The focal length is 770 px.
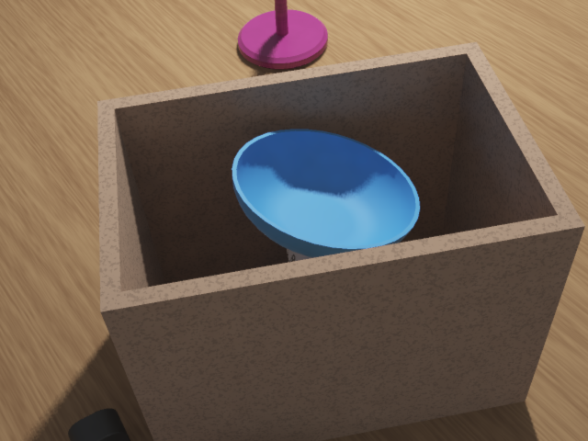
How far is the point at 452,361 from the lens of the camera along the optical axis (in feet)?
1.87

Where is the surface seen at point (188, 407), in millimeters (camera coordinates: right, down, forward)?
(-75, 134, 551)

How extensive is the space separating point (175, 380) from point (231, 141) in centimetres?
20.3

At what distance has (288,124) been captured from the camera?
24.46 inches

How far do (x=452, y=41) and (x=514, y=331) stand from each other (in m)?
0.53

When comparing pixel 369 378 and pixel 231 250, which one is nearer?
pixel 369 378

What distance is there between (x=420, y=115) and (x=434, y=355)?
202 mm

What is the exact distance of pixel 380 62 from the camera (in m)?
0.60

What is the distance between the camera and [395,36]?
3.262 ft

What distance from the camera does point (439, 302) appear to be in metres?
0.51

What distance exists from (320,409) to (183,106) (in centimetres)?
25.5

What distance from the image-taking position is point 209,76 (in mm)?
959

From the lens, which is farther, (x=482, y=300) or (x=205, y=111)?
(x=205, y=111)

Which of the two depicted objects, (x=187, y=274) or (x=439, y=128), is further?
(x=187, y=274)

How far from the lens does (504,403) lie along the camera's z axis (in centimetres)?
63.7

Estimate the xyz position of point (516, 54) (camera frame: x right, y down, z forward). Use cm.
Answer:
(27.6, -20.6, 95.5)

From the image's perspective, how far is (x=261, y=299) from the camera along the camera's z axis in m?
0.47
